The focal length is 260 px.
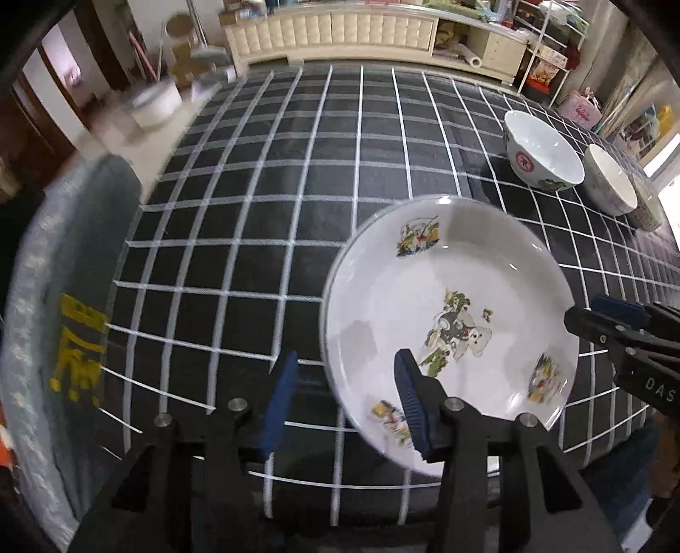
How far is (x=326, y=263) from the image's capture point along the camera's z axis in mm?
206

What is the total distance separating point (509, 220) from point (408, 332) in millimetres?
114

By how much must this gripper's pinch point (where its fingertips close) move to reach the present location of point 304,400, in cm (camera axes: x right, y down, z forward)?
(-2.8, 4.7, 4.1)

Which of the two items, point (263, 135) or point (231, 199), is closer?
point (231, 199)

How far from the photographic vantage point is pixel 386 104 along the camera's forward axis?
28.0 cm

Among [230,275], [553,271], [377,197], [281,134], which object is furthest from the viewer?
[281,134]

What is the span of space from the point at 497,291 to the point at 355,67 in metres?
0.411

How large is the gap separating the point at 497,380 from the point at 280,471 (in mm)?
169

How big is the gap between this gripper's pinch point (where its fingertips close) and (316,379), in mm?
59

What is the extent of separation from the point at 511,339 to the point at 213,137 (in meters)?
0.390

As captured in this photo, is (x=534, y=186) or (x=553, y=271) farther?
(x=534, y=186)

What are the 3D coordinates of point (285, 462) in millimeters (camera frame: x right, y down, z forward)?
(-42, 129, 155)

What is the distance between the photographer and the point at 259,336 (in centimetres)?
18.8

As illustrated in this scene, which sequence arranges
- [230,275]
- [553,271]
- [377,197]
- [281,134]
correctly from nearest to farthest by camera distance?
[553,271] → [230,275] → [377,197] → [281,134]

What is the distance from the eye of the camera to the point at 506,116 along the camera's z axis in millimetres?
202

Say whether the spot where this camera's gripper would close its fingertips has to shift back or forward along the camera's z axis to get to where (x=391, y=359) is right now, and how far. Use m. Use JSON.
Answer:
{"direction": "forward", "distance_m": 0.025}

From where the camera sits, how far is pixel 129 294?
20.1 cm

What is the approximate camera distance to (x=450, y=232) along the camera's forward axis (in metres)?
0.177

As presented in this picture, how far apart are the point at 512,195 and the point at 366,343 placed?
0.753ft

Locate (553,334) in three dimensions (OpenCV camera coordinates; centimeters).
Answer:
(15.3, 3.6, 14.2)

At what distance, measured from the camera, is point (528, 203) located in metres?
0.226

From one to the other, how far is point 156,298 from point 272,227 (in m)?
0.131

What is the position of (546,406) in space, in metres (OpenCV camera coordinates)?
(0.136, 0.082, 0.122)

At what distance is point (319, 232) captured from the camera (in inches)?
8.49

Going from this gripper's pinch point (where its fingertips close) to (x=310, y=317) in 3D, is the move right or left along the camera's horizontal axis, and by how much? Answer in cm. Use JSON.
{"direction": "left", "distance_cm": 2.5}

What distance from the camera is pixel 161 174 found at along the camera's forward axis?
0.831 ft

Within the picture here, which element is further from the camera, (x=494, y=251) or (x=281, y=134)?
(x=281, y=134)
